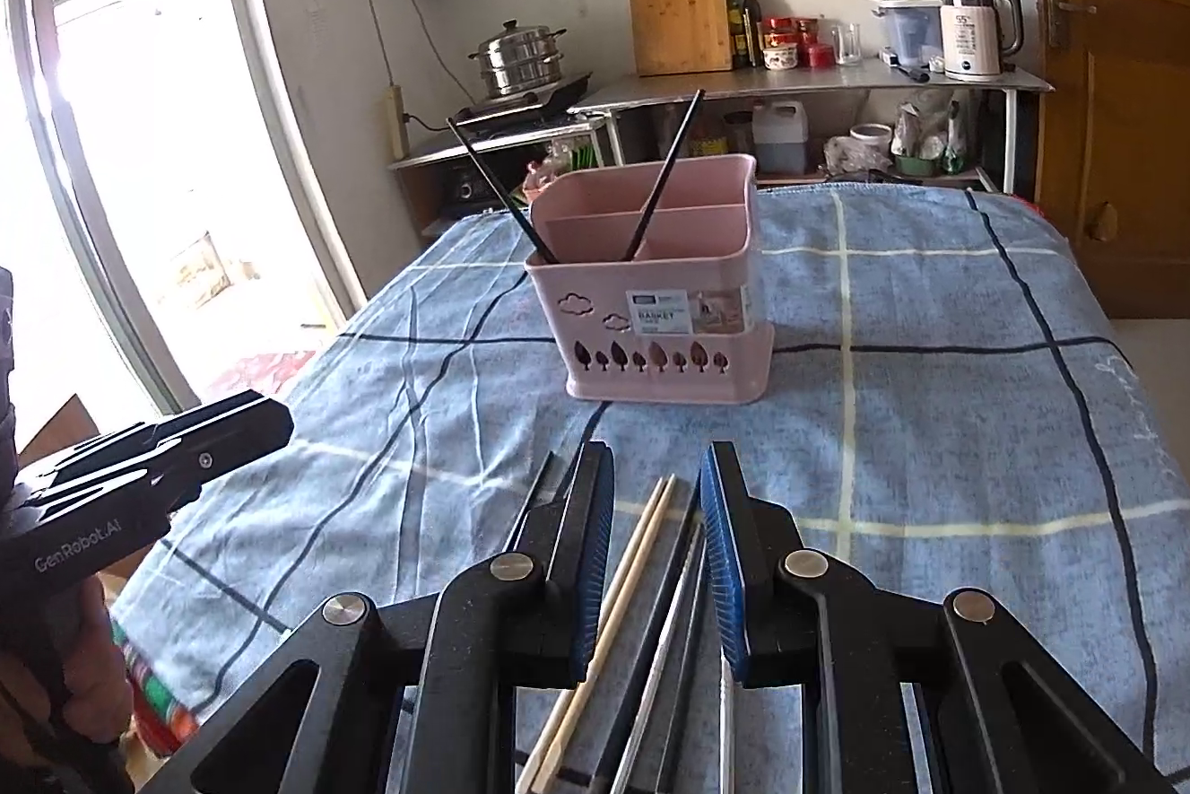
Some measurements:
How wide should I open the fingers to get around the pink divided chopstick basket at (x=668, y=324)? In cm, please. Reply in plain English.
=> Measured across, the pink divided chopstick basket at (x=668, y=324) comes to 14.4 centimetres.
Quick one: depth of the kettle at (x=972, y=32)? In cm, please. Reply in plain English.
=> The camera is separated from the kettle at (x=972, y=32) by 96.1 centimetres.
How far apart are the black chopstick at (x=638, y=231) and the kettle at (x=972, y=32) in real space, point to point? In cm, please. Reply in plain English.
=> The distance separating the black chopstick at (x=638, y=231) and the kettle at (x=972, y=32) is roughly 112.8 centimetres.
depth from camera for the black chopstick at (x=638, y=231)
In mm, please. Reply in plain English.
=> Seen from the camera, the black chopstick at (x=638, y=231) lies at a depth of 333 millimetres.
